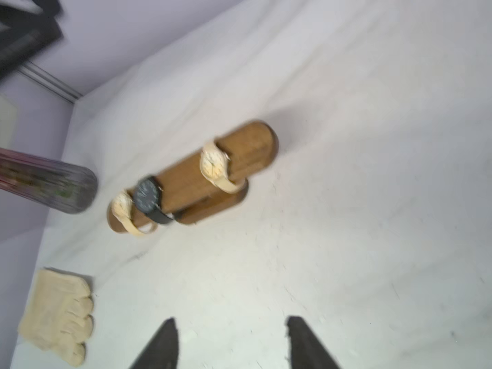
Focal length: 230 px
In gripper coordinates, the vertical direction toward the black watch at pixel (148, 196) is down.
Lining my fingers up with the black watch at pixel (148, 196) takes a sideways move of 10.7 centimeters left.
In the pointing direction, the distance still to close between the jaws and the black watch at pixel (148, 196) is 19.7 centimeters.
